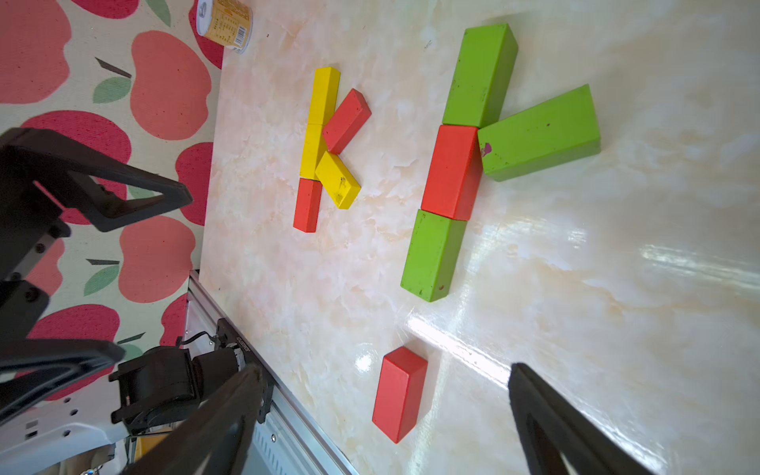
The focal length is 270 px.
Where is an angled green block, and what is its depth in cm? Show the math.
Pixel: (439, 233)
Edges: (421, 298), (442, 216)
Span in the image = √((442 − 421)² + (298 − 216)²) = 85 px
Actual span ≈ 6.1 cm
Distance from the camera = focal length × actual span / span in the image = 270 × 6.1 / 85 = 19.4 cm
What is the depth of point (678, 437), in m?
0.14
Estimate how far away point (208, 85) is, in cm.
57.4
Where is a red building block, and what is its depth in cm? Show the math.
Pixel: (352, 114)
Edges: (327, 147), (364, 98)
Span in the image = √((364 − 327)² + (147 − 98)²) = 61 px
Actual span ≈ 6.5 cm
Distance from the camera = focal length × actual span / span in the image = 270 × 6.5 / 61 = 28.8 cm
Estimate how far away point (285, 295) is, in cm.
38.5
